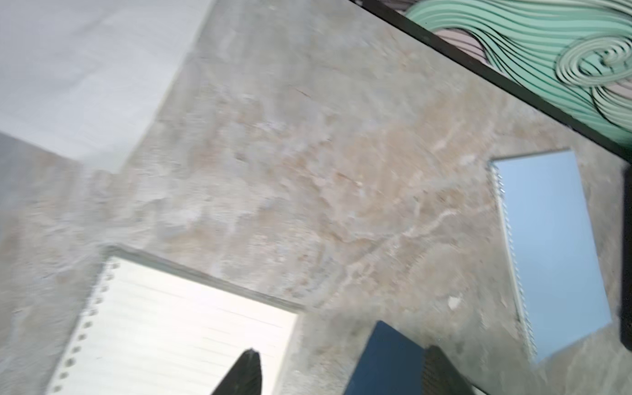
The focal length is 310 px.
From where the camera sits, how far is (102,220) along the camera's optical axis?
302mm

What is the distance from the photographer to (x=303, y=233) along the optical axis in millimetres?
345

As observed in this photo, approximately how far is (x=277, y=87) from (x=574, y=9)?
38.0 centimetres

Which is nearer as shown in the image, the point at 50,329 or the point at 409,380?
the point at 50,329

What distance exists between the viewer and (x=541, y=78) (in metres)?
0.454

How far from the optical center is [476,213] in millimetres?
406

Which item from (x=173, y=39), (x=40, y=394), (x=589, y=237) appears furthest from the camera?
(x=589, y=237)

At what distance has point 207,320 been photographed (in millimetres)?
313

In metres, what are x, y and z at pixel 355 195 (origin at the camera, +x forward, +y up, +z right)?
(0.364, 0.003, 0.048)

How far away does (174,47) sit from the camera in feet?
1.085

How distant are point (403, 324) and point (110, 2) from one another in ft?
1.485

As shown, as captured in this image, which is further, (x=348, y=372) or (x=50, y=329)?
(x=348, y=372)

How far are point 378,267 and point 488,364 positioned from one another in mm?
194

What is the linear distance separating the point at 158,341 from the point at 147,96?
221 millimetres

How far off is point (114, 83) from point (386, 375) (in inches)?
15.92

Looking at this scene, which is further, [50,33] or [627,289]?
[627,289]

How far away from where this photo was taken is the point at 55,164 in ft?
0.975

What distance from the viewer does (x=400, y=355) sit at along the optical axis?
1.173 ft

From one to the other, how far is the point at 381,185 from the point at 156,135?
24.9cm

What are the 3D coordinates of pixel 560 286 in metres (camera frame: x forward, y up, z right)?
(0.426, -0.122, 0.359)

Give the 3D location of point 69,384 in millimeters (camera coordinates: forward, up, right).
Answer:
(285, -146, -205)

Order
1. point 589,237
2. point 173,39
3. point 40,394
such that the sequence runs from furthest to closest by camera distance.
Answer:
point 589,237, point 173,39, point 40,394

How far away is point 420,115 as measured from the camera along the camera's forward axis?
0.397 m
